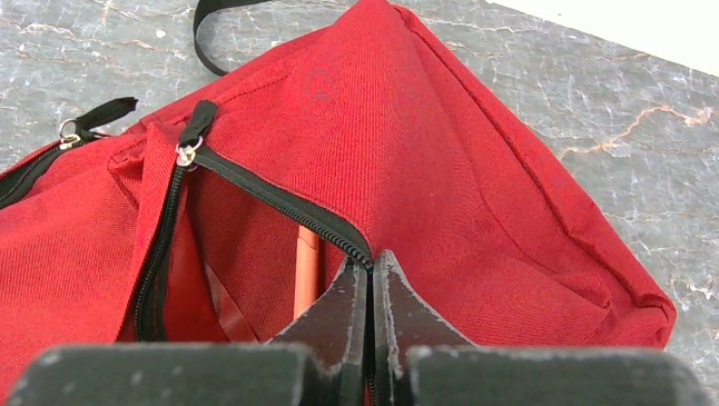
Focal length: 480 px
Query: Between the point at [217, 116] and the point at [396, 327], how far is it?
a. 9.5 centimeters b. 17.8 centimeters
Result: b
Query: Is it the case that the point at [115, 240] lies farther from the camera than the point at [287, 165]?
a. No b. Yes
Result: b
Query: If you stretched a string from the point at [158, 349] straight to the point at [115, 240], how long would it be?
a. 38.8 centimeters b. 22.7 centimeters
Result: b
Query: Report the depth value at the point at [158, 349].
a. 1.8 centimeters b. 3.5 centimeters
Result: b
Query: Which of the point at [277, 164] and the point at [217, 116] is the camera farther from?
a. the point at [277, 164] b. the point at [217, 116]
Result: b
